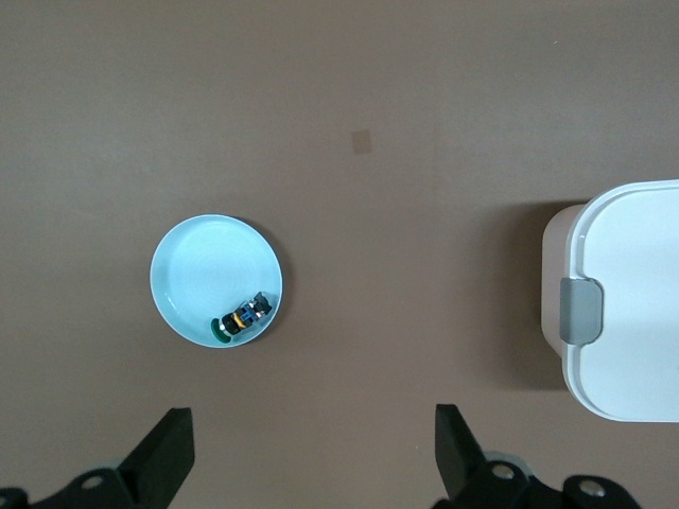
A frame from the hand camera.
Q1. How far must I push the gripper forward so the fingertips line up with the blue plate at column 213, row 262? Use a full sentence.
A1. The axial distance from the jaws to the blue plate is 16.0 in.

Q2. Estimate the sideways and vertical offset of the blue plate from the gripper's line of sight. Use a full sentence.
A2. You point straight at the blue plate after moving 6.6 in to the left and 0.9 in up.

